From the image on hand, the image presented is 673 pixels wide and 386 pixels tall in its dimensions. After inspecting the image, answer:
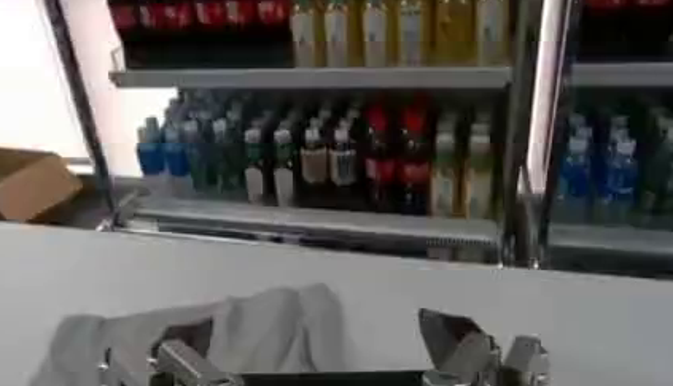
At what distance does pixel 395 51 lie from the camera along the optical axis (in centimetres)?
106.0

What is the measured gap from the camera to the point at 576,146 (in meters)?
1.045

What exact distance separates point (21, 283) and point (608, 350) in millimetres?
385

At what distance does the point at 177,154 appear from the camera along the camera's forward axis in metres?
1.263

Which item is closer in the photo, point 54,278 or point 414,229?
point 54,278

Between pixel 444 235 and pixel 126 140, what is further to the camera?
pixel 126 140

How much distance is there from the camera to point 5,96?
2.187 meters

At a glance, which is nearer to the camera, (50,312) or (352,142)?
(50,312)

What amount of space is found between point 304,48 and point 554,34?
0.472m

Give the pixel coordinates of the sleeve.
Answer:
[253, 335]

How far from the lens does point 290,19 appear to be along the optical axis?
3.579ft

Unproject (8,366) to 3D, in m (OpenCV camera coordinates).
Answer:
(-0.194, 0.102, 0.294)

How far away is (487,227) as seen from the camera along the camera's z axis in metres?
1.129

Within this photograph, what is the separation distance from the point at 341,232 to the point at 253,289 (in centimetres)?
82.5

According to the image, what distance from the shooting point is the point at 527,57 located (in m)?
0.918

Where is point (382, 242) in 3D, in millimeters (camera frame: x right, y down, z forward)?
(99, 109, 1160)

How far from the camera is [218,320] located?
32.1 cm

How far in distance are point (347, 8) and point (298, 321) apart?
850mm
